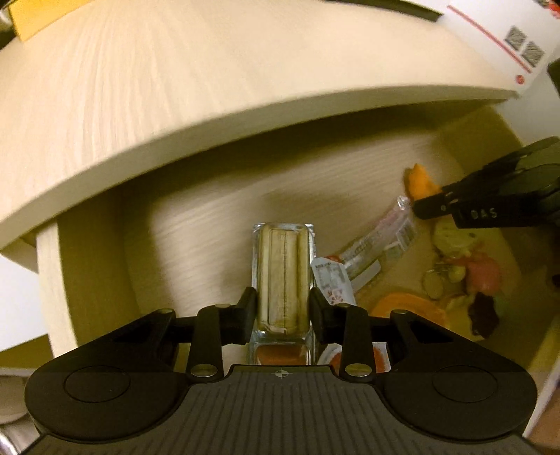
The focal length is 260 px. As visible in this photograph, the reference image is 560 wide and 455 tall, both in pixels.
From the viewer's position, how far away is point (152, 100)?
10.1cm

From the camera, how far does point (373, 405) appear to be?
4.6cm

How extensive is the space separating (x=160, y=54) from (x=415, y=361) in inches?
7.46

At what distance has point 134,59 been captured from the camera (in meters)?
0.114

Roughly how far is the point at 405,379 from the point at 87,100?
17.6 cm

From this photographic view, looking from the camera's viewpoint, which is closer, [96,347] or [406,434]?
[406,434]

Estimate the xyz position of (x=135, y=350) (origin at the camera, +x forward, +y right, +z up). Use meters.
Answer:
(0.061, -0.042, -0.034)

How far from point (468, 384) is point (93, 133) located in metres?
0.162

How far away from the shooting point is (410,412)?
0.042 m

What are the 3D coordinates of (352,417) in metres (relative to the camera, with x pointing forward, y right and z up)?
(0.044, 0.015, -0.040)

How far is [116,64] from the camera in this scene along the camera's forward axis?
0.110 meters

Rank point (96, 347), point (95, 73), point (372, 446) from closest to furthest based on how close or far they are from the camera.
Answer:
point (372, 446)
point (96, 347)
point (95, 73)

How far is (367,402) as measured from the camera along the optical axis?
0.048m

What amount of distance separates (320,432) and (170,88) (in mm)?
143

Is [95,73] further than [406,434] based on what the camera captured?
Yes

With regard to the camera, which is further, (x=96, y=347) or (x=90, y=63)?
(x=90, y=63)

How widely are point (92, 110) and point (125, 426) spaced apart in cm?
13.1

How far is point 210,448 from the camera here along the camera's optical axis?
0.115 ft

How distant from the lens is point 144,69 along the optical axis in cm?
11.0

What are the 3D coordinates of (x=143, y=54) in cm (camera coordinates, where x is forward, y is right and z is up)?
(11.7, -8.5, 10.9)

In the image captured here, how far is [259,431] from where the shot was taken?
4.1cm

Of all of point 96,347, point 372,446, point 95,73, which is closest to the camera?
point 372,446

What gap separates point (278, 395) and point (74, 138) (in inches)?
5.10
